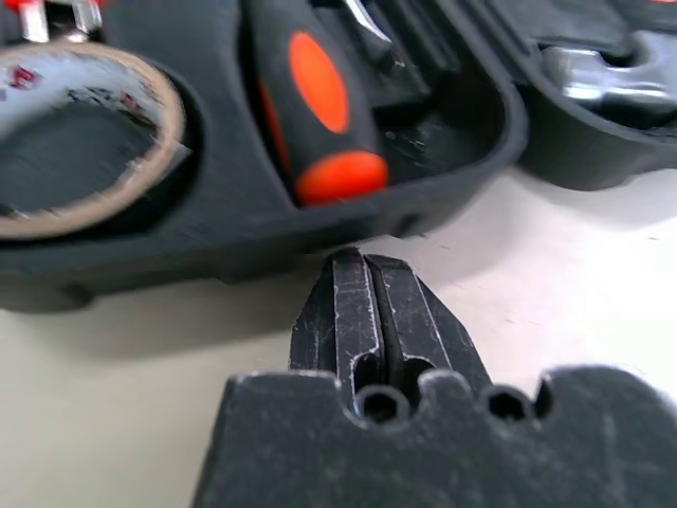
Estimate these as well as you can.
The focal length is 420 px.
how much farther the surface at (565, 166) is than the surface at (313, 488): 0.081 m.
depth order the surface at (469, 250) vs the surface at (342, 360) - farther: The surface at (469, 250).
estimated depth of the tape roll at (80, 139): 0.098 m.
